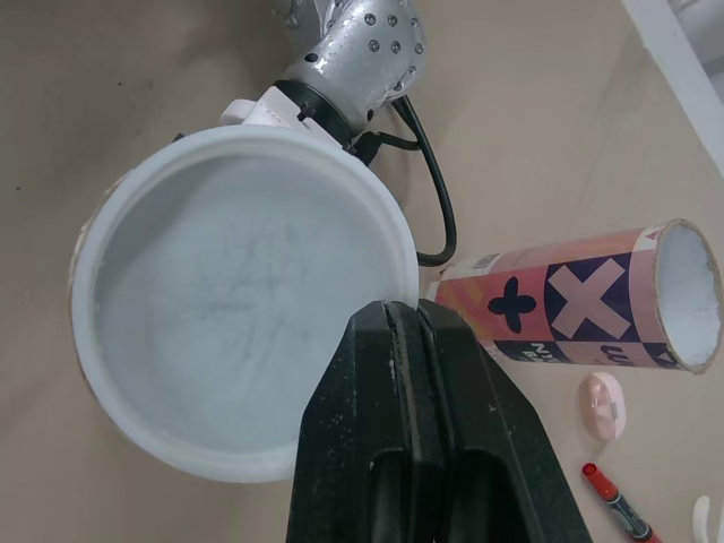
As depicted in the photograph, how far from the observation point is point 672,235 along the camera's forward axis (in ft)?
0.653

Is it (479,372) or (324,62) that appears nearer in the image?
(479,372)

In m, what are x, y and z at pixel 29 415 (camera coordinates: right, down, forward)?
(-0.140, 0.060, 0.185)

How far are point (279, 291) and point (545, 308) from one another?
0.160 metres

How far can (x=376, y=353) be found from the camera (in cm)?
7.0

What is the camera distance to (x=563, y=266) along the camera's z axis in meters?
0.219

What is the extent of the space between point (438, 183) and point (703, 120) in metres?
0.534

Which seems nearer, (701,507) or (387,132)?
(387,132)

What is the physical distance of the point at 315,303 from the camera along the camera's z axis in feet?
0.369

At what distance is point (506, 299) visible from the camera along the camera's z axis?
245mm

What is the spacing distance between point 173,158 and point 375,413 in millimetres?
61

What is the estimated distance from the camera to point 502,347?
0.259m

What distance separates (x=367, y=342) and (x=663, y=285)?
0.189m

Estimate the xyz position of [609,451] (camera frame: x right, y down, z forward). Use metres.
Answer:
(0.215, 0.156, 0.384)

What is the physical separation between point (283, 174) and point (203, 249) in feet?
0.083

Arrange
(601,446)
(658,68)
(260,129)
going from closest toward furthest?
(260,129)
(601,446)
(658,68)

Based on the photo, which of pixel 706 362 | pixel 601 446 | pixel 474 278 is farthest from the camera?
pixel 601 446

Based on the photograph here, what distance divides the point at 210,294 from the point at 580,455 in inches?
14.48

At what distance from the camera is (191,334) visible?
0.103 metres

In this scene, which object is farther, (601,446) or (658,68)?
(658,68)

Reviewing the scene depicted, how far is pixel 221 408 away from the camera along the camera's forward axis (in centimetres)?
10.3

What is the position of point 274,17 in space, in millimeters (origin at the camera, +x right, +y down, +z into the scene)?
(-53, -152, 260)

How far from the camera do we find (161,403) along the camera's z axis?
3.72 inches
